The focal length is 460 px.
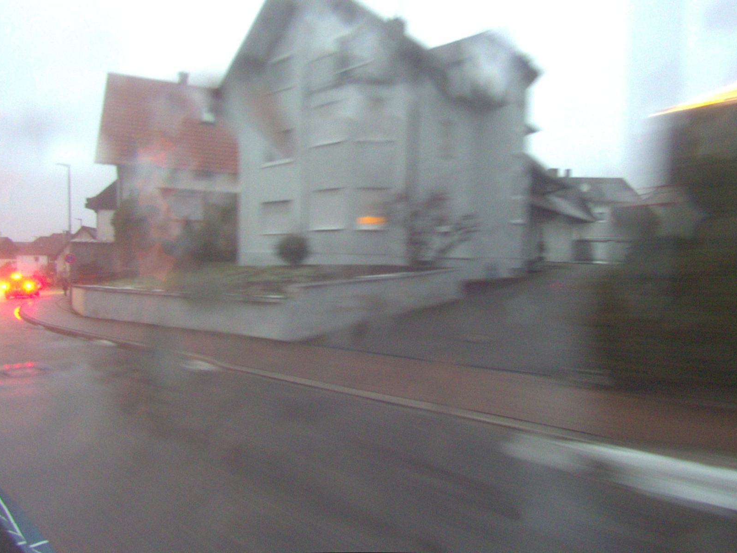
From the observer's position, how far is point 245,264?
1616cm

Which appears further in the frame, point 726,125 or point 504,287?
point 504,287

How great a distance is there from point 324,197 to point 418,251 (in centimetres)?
372

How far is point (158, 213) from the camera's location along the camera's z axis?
19.9m

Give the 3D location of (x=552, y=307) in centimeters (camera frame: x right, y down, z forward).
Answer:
(438, 72, 1096)

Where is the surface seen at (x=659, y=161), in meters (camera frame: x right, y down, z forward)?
(3.35, -1.29, 5.31)

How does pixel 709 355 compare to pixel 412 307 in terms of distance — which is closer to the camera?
pixel 709 355

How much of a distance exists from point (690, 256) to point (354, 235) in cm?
1000

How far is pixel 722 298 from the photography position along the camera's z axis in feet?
15.2

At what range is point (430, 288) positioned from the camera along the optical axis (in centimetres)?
1251

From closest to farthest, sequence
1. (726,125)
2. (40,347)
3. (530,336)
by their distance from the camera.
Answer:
(726,125)
(530,336)
(40,347)

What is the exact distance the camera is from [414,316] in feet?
34.8

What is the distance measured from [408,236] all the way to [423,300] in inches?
98.5

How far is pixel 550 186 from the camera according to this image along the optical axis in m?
22.3

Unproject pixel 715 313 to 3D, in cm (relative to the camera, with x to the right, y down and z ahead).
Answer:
(347, 35, 462)

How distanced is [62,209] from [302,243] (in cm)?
2186

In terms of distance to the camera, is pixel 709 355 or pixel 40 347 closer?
pixel 709 355

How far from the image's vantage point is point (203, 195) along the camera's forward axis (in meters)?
22.5

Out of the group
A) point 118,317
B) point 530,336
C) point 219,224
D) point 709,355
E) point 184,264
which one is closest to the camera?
point 709,355

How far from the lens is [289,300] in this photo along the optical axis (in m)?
9.46

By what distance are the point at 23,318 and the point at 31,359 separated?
12.1 metres

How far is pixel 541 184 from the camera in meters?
23.1

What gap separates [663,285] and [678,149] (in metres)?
1.55
